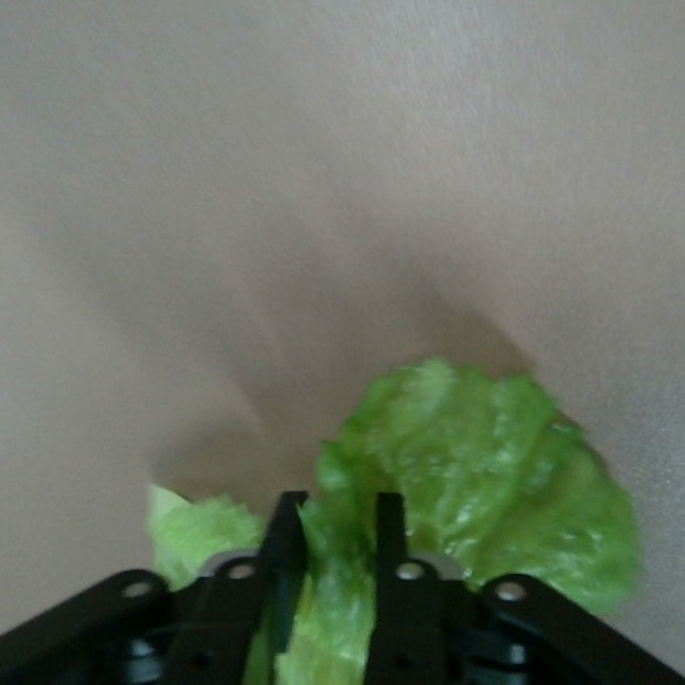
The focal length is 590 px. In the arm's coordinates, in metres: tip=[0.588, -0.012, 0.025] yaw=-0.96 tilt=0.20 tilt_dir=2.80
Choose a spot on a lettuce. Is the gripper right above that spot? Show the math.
Lettuce: pixel (504, 486)
Where the gripper would land: (339, 549)
Error right in the picture ≈ 0.045 m
Error up in the picture ≈ 0.020 m
Picture right, in the arm's axes = (cos(yaw), sin(yaw)) = (cos(-0.96), sin(-0.96)) = (0.574, -0.819)
Picture up, in the arm's axes = (-sin(yaw), cos(yaw)) = (0.819, 0.574)
Move = error right × picture right + error up × picture up = 0.045 × (0.574, -0.819) + 0.020 × (0.819, 0.574) = (0.042, -0.025) m
Target = tip + move = (0.588, -0.012) + (0.042, -0.025) = (0.630, -0.037) m
Length of the move = √(0.042² + (-0.025)²) = 0.049 m
Lined up (within 0.02 m)? 0.049 ≥ 0.02, so no
